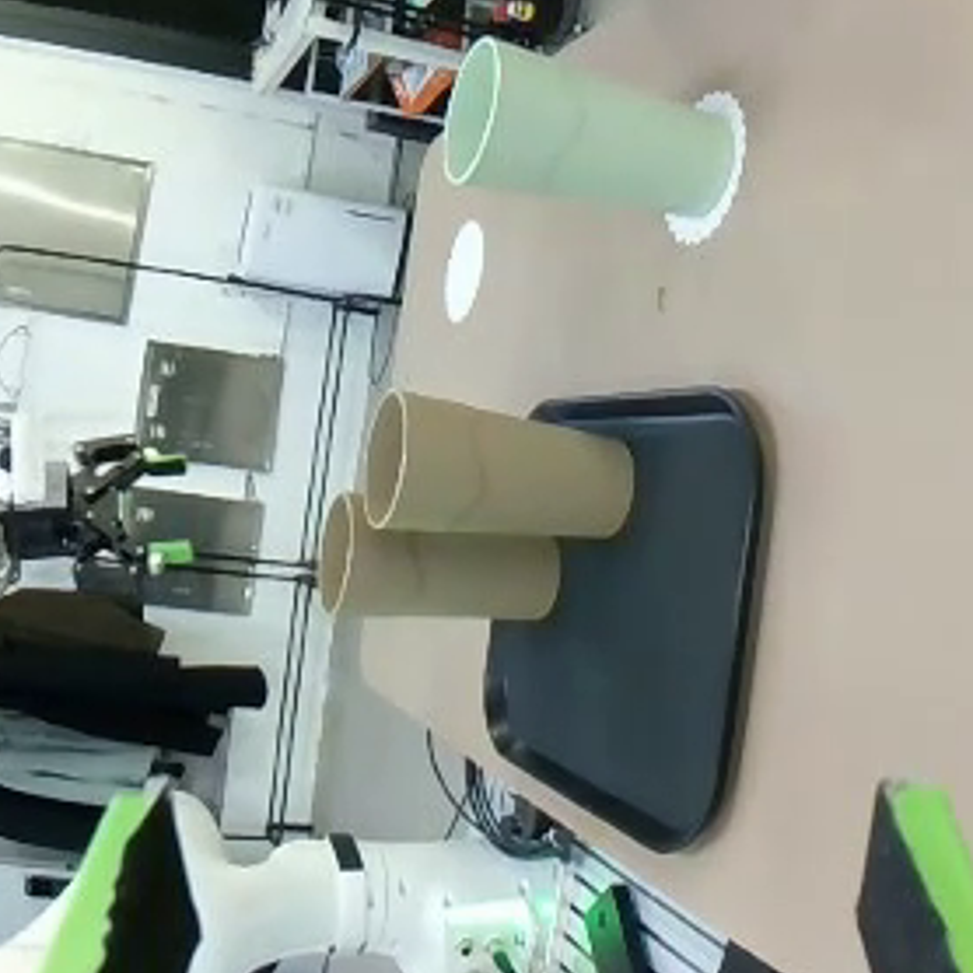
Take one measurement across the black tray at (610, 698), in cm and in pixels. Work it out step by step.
Real size: about 26.7 cm
Edge pixels: (601, 818), (646, 397)
Size in the image = sqrt((646 - 601)^2 + (818 - 397)^2) = 423 px
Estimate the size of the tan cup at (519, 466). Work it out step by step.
Real size: about 17.0 cm
Edge pixels: (366, 460), (632, 471)
Size in the image = sqrt((632 - 366)^2 + (471 - 460)^2) = 266 px
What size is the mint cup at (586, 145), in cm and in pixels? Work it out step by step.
Real size: about 17.4 cm
Edge pixels: (449, 105), (727, 188)
Size in the image = sqrt((727 - 449)^2 + (188 - 105)^2) = 290 px
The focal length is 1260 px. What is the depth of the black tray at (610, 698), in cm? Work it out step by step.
Distance from the camera = focal length * real size / size in the image = 1260 * 26.7 / 423 = 79.5 cm
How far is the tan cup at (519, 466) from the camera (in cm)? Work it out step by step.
Distance from the camera = focal length * real size / size in the image = 1260 * 17.0 / 266 = 80.5 cm
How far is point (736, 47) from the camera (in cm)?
73.9
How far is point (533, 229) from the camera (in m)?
1.023
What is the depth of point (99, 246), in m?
4.455
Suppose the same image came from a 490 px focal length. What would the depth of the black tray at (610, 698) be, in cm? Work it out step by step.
Distance from the camera = focal length * real size / size in the image = 490 * 26.7 / 423 = 30.9 cm
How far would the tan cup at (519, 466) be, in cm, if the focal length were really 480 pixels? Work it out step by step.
Distance from the camera = focal length * real size / size in the image = 480 * 17.0 / 266 = 30.7 cm
